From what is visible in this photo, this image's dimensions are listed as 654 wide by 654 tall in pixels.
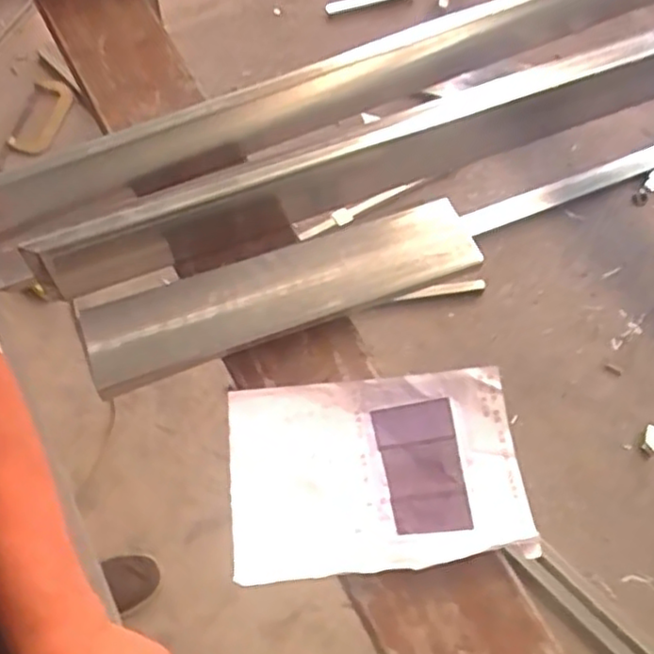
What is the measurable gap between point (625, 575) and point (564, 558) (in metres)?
0.135

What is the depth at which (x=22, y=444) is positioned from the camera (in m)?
0.425

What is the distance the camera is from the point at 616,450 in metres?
1.556

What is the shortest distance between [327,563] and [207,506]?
0.822 meters

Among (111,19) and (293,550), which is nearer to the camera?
(293,550)

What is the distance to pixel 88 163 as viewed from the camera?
83.8 centimetres

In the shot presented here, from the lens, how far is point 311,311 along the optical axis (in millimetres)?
764

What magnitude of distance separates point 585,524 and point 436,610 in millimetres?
901

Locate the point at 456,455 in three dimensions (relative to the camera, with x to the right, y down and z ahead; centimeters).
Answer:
(13.6, 13.5, 72.5)

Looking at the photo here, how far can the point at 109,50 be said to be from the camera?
1.040 meters

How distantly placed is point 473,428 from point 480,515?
9.3 cm

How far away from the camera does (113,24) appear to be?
1053 mm

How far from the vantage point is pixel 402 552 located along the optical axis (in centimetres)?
67.8

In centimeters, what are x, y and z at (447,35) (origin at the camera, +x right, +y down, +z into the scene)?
(16.9, -41.0, 97.3)

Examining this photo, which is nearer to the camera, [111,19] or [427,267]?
[427,267]

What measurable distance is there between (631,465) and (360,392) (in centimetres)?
104.5

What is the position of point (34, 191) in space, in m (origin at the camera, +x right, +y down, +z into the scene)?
(-0.357, -0.165, 0.844)

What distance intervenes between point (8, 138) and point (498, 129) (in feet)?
5.131

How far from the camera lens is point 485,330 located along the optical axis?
159.8 cm

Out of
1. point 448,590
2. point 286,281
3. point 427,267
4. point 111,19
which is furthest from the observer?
point 111,19

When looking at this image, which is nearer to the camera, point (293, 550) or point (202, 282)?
point (293, 550)

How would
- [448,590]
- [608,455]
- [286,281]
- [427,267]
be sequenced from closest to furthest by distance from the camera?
[448,590]
[286,281]
[427,267]
[608,455]

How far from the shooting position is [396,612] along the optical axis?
65.6 cm
